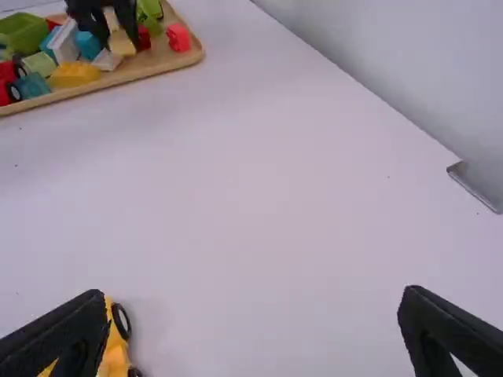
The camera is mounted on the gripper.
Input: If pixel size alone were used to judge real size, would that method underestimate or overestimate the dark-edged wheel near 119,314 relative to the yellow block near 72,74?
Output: overestimate
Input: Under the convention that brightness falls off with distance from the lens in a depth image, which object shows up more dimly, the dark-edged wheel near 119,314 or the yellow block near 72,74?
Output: the yellow block
